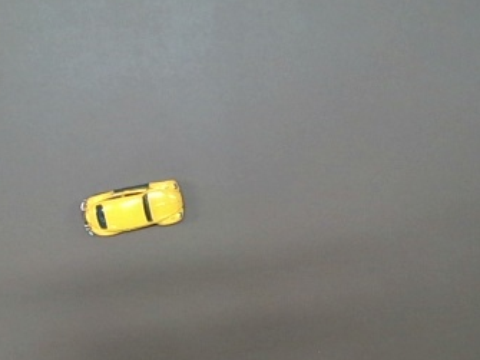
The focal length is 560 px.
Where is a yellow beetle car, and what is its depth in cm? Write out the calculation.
Pixel: (113, 212)
Endpoints: (84, 217), (182, 199)
Apparent size = √((182 - 84)² + (217 - 199)²) = 100 px
Actual size ≈ 10.8 cm
Distance = focal length · actual size / apparent size = 560 · 10.8 / 100 = 60.5 cm
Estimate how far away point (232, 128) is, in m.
0.598
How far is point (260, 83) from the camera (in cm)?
58.7
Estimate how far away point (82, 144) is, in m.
0.599
